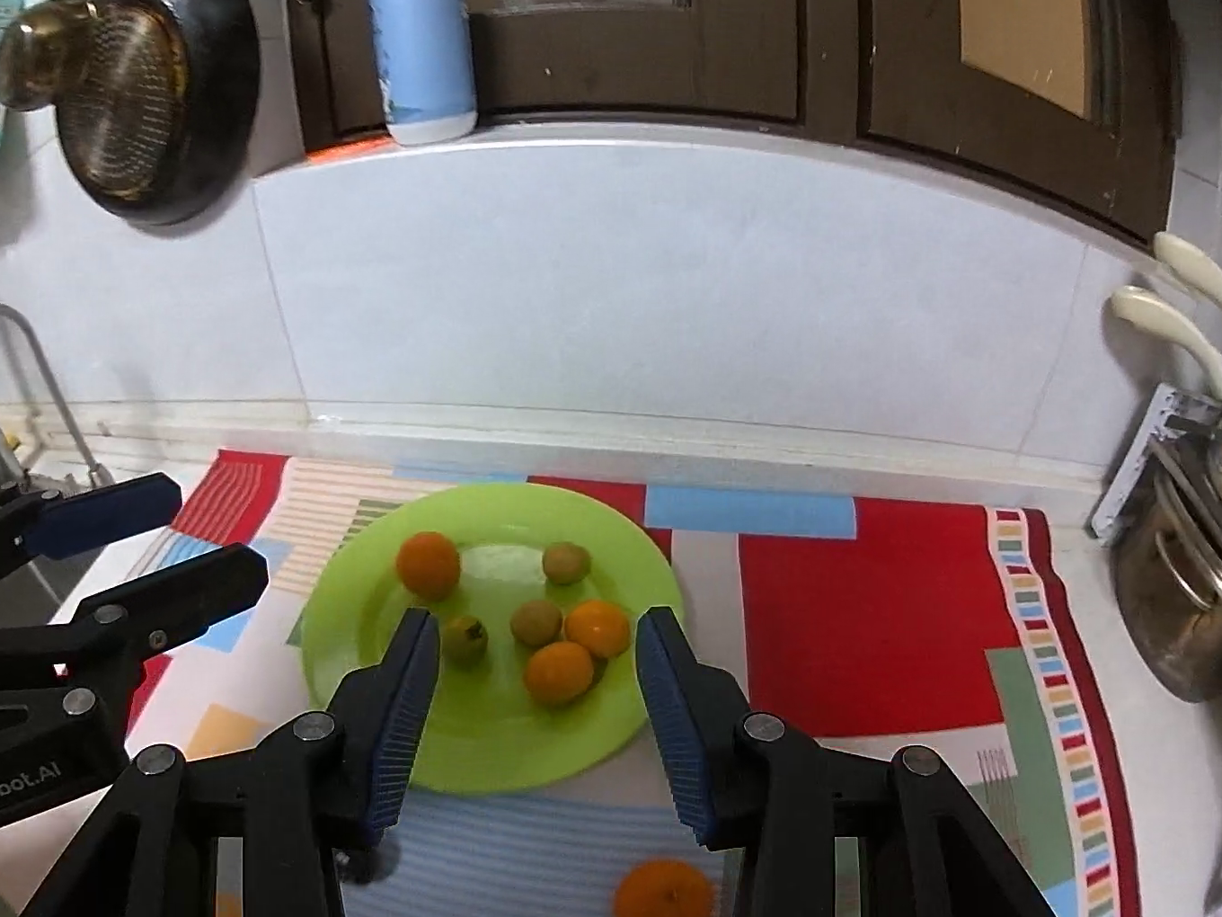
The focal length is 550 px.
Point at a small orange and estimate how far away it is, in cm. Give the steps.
Pixel: (427, 562)
Edges: (405, 540), (453, 589)
Apparent span = sqrt((453 - 405)**2 + (589 - 540)**2) = 69 px
True span ~ 4.0 cm
Distance from the camera = focal length * true span / apparent span = 550 * 4.0 / 69 = 31.9 cm
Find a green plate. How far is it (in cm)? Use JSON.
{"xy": [486, 736], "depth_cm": 25.4}
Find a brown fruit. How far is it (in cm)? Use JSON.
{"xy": [536, 623], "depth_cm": 28.9}
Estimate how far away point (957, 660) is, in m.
0.26
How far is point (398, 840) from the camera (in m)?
0.22
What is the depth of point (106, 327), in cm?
41.1
